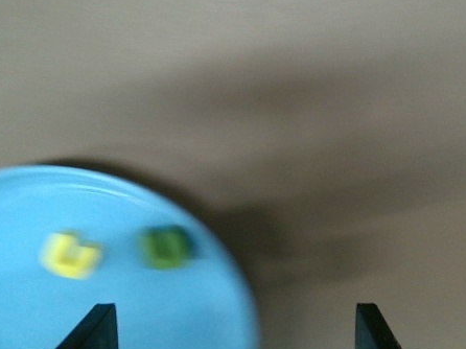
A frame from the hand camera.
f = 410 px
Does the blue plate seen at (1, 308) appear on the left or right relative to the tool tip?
left
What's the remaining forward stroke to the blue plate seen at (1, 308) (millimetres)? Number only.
72
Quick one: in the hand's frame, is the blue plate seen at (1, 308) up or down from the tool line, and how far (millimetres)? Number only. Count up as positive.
-33
